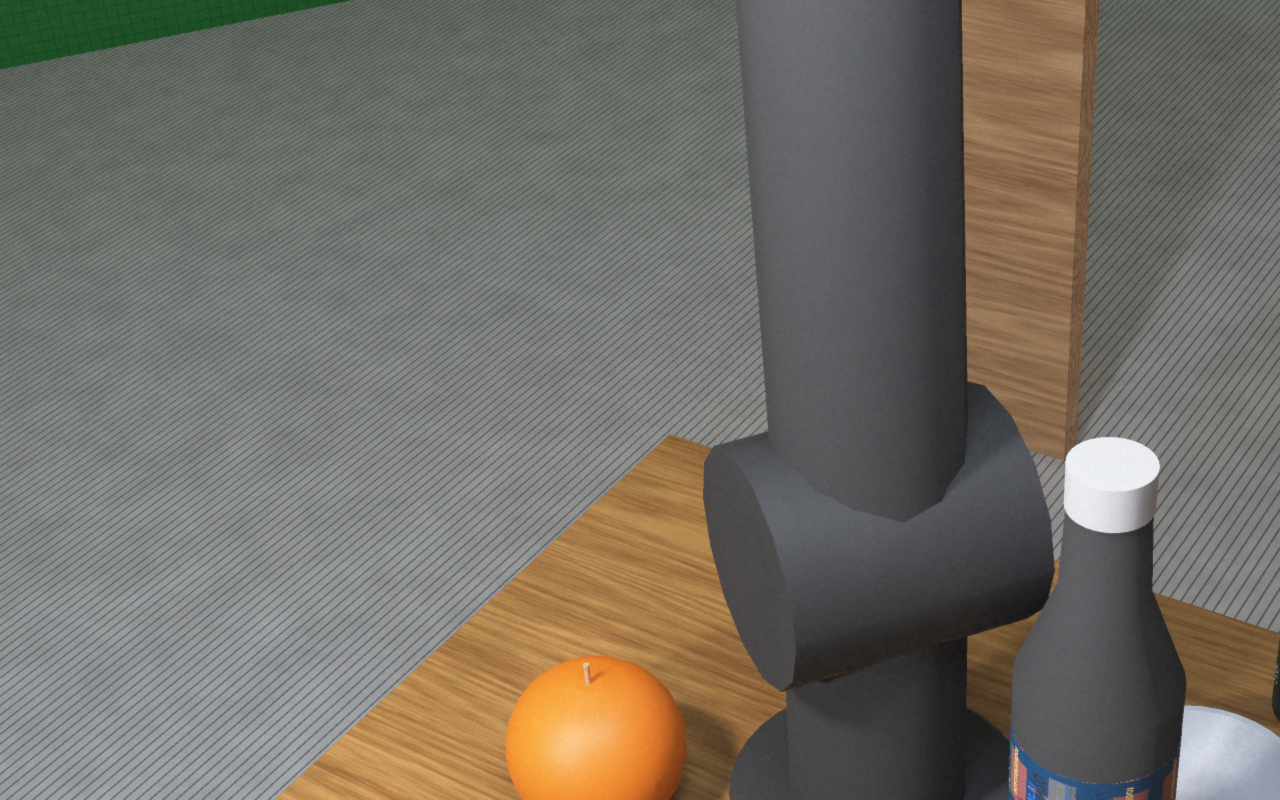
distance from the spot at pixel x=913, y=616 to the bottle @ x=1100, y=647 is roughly 0.07 m
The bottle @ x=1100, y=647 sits 0.67 m from the camera.
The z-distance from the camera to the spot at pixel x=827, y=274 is 0.65 m.
